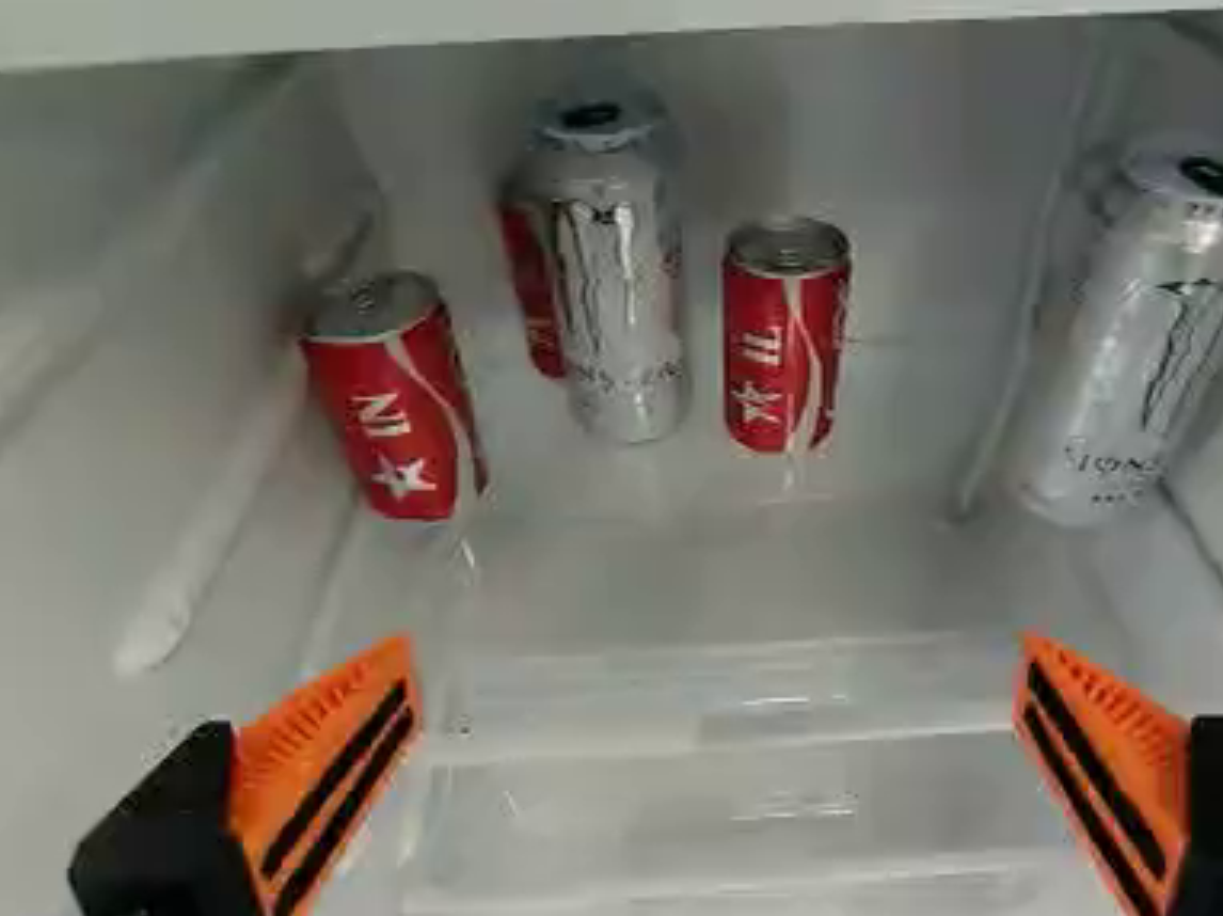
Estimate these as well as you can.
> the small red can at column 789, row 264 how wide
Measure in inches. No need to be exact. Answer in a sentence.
To grasp the small red can at column 789, row 264, the gripper must open about 2 inches.
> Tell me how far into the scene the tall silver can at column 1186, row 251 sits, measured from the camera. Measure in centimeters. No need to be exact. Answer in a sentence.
The distance from the camera to the tall silver can at column 1186, row 251 is 25 centimeters.
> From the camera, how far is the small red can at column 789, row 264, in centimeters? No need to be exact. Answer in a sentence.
The small red can at column 789, row 264 has a depth from the camera of 33 centimeters.
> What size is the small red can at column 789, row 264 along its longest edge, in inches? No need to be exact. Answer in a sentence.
In real life, the small red can at column 789, row 264 is about 4 inches long.
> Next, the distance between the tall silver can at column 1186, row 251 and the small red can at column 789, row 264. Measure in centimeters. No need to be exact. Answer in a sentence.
The tall silver can at column 1186, row 251 and the small red can at column 789, row 264 sit about 15 centimeters from each other.
